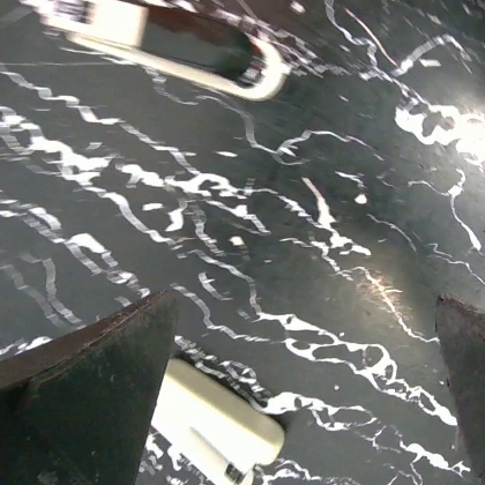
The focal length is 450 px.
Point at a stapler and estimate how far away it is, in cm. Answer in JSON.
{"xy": [195, 47], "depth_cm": 25.0}
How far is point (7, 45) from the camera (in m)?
0.330
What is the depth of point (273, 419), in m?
0.328
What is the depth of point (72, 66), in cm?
32.1
